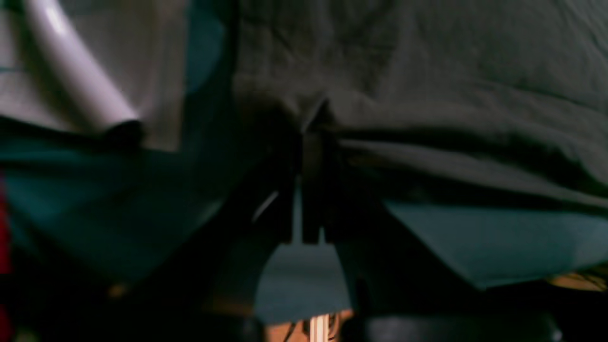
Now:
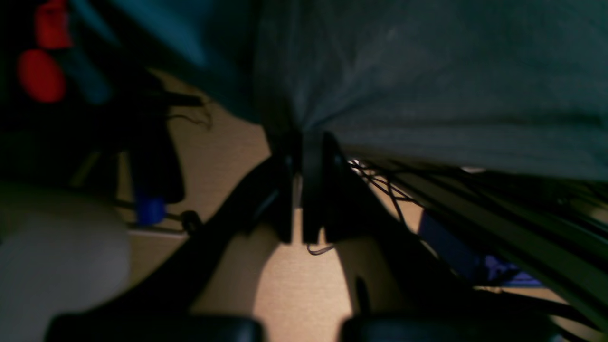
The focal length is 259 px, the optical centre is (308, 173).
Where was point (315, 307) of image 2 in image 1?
out of view
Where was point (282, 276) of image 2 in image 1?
out of view
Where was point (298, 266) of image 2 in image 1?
out of view
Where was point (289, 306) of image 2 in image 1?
out of view
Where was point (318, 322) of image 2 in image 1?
out of view
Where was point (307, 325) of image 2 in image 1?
out of view
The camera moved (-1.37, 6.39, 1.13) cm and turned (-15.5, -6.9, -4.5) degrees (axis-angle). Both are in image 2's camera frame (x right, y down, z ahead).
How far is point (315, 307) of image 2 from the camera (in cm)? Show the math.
Match in image 1: out of view, so can't triangulate
Estimated depth ~ 107.3 cm
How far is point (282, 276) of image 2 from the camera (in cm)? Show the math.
Match in image 1: out of view, so can't triangulate
Estimated depth ~ 102.6 cm
